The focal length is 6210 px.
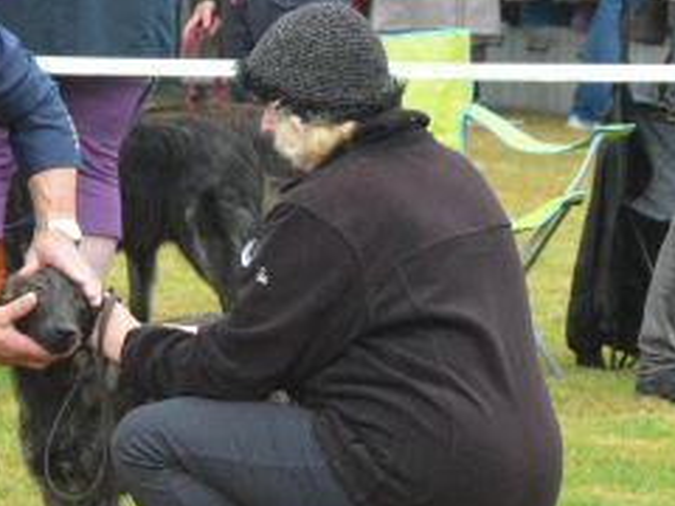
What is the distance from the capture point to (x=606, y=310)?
1814 centimetres

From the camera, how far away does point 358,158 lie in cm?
1003

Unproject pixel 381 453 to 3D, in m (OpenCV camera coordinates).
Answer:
(0.07, 0.32, 9.90)

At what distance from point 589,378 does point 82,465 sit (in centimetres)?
724

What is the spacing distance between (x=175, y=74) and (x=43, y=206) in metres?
4.52

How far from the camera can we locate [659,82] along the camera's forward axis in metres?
17.6

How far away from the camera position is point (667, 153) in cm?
1809

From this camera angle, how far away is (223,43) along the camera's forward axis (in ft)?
59.4

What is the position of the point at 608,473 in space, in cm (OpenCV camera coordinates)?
(65, 53, 1482)

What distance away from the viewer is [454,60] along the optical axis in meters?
18.9

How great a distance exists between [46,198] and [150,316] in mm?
5823

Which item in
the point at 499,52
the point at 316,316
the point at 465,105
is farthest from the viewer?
the point at 499,52

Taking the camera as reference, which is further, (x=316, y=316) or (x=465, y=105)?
(x=465, y=105)

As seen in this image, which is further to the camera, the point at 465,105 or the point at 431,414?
the point at 465,105

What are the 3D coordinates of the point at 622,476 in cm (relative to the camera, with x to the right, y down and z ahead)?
(68, 53, 1477)

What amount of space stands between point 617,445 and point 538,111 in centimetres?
1756

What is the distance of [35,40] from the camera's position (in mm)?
15179

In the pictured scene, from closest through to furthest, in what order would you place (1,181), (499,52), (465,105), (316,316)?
(316,316) → (1,181) → (465,105) → (499,52)

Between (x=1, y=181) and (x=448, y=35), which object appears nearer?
(x=1, y=181)

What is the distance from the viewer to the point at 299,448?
32.9 ft

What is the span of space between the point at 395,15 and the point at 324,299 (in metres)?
21.2

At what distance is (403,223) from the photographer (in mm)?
9866

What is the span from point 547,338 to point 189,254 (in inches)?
154
